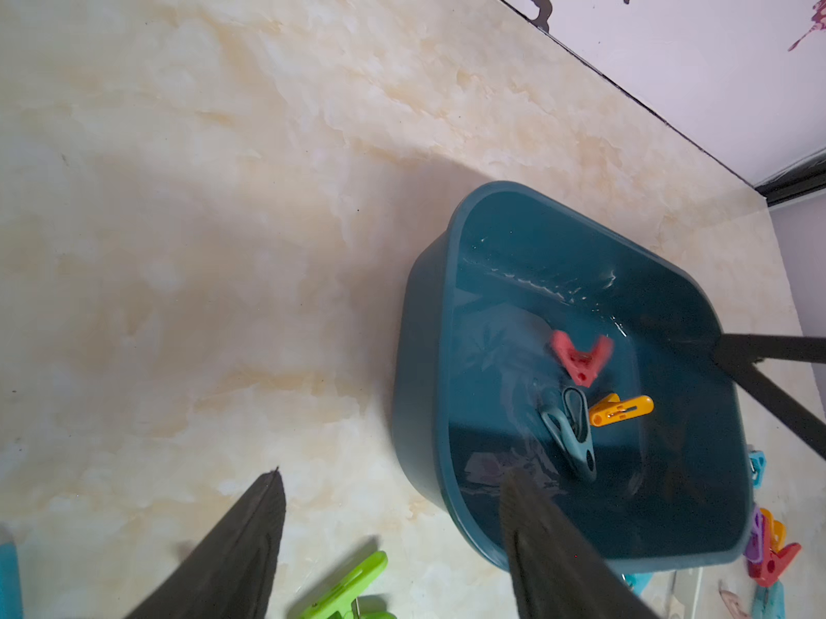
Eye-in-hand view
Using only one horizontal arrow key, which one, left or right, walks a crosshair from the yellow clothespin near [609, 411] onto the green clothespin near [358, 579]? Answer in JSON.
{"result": "left"}
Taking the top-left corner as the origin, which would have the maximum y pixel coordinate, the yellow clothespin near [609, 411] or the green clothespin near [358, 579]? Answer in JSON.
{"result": "the green clothespin"}
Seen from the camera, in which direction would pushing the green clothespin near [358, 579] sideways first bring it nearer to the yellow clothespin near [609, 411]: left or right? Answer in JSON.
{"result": "right"}
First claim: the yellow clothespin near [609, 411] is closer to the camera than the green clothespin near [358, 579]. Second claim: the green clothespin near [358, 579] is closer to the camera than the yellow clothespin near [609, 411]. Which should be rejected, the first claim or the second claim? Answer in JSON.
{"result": "the first claim"}
